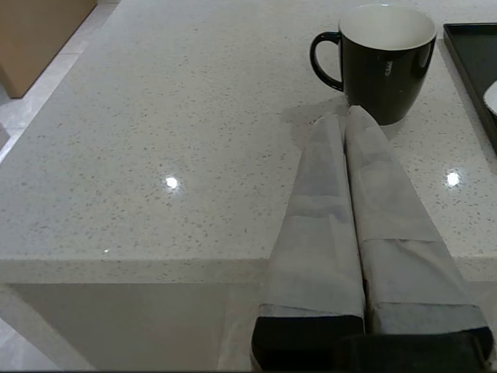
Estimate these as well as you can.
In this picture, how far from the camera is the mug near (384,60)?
Around 38.5 cm.

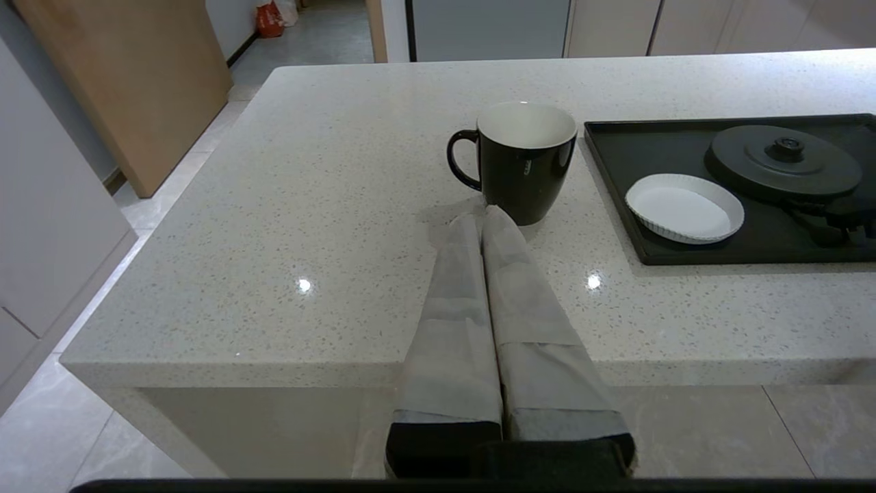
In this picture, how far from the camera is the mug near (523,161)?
Around 38.7 cm.

